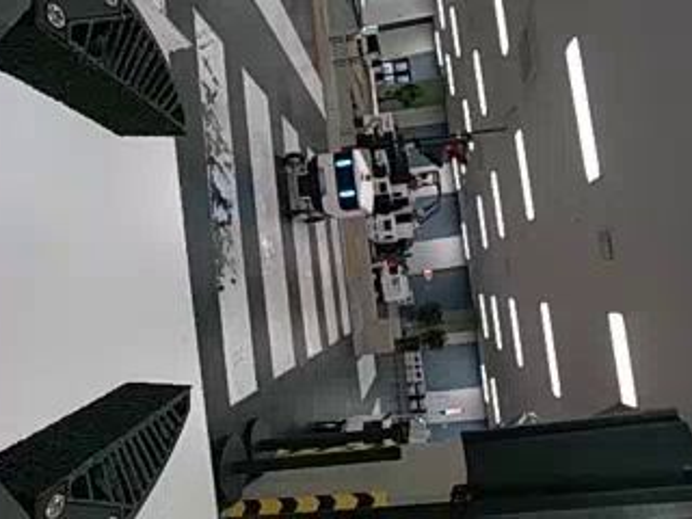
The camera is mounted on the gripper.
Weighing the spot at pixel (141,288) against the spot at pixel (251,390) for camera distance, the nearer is the spot at pixel (141,288).
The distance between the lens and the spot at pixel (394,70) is 14.87 m.
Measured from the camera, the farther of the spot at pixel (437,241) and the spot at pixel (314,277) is the spot at pixel (437,241).
